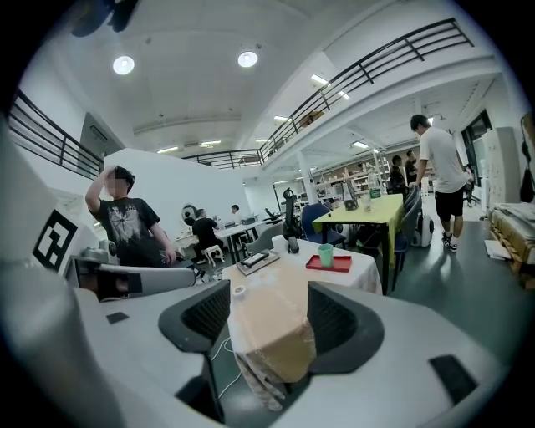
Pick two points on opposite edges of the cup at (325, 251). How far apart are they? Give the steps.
Physical size ≈ 10.2 cm
Edges: (325, 243), (325, 267)
Size in the image = 267 − 243 = 24 px
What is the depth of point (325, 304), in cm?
6.5
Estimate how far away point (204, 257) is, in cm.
262.6
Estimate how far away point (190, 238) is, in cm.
247.7
